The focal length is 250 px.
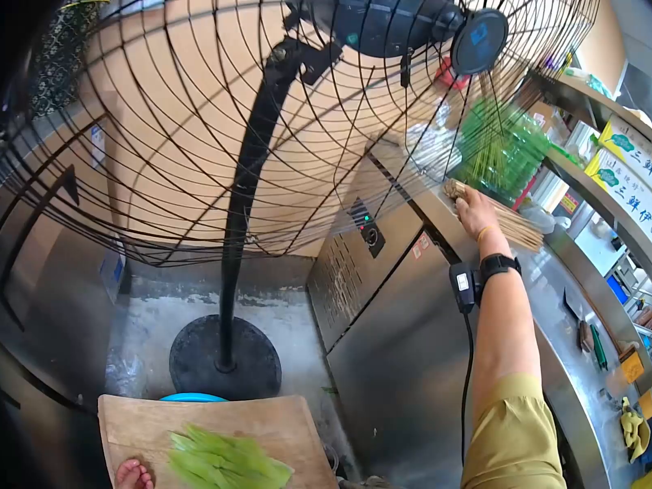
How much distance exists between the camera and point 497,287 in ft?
0.793

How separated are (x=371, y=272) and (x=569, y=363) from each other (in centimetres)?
52.3

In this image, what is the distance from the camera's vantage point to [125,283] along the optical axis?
0.762 meters

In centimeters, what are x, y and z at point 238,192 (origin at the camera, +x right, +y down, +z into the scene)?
(-12.3, -7.2, 33.2)

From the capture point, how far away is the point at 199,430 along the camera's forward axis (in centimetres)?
33.7

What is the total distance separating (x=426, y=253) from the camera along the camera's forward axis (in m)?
0.821

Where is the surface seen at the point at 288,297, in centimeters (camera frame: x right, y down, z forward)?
(-16.8, 23.5, 109.8)

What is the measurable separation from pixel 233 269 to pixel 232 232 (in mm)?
84

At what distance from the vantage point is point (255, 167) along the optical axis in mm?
316

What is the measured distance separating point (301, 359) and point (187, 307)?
504 millimetres

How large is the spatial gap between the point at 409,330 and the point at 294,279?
539mm

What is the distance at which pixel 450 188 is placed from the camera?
1.558ft

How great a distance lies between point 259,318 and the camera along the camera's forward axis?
0.985 m

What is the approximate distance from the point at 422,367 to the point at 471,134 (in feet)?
2.425

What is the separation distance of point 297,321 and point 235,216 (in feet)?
2.591

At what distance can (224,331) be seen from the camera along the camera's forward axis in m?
0.558

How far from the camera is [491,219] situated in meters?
0.355

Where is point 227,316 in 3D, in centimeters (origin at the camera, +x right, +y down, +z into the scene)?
(-22.8, 16.1, 52.5)
